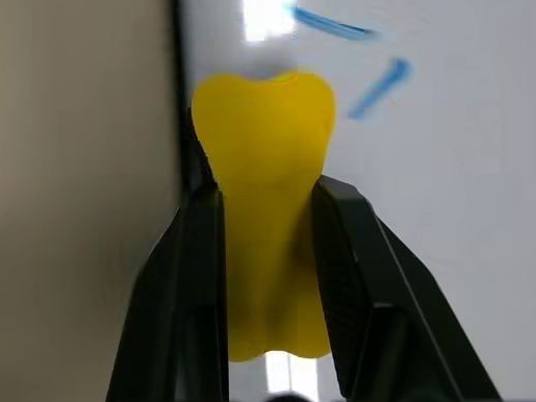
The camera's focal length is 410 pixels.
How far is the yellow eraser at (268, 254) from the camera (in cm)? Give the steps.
True size: about 5.9 cm
Edge pixels: (263, 80), (271, 350)
Size in the image = sqrt((271 - 263)^2 + (350 - 80)^2) = 270 px
Depth = focal length * true size / size in the image = 410 * 5.9 / 270 = 9.0 cm
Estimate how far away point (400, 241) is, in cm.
7.1
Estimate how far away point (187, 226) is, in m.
0.074
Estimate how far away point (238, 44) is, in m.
0.110
